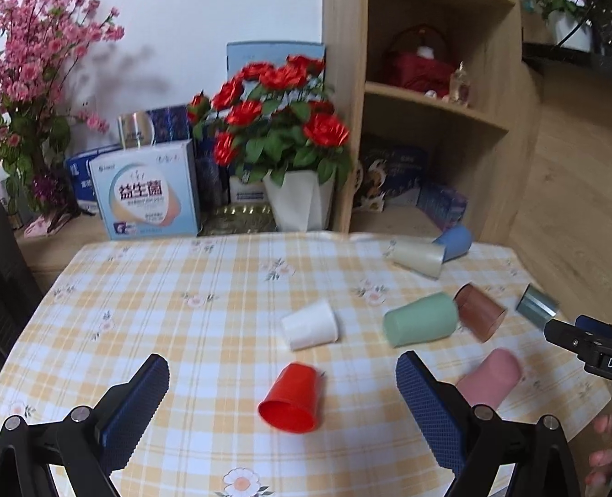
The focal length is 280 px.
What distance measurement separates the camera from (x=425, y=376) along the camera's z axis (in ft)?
0.29

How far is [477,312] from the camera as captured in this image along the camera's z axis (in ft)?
1.32

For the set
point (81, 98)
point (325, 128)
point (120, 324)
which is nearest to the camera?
point (120, 324)

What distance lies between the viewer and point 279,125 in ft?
1.55

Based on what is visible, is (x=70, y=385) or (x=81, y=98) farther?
(x=81, y=98)

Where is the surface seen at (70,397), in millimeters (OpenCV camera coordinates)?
(-329, 203, 247)

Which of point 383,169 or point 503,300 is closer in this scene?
point 503,300

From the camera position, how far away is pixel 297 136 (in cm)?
47.6

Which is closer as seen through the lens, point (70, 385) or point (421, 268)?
point (70, 385)

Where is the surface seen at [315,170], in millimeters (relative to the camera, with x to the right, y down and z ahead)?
(20, -152, 538)

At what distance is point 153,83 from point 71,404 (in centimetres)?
89.7

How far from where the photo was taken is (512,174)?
0.60 meters

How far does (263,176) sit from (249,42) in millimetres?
448

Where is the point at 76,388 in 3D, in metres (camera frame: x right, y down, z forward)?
(-0.325, 0.194, 0.262)

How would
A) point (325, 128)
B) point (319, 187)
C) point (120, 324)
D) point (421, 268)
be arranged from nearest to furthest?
point (120, 324) < point (325, 128) < point (421, 268) < point (319, 187)

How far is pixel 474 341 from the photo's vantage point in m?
0.41

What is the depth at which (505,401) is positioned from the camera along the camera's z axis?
0.30 metres

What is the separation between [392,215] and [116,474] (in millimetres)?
910

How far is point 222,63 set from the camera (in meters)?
0.70

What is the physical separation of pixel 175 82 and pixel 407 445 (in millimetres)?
1034

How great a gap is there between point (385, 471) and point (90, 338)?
47.2cm

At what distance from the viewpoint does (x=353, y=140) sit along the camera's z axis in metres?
0.53

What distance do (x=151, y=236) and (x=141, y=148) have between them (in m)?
0.24
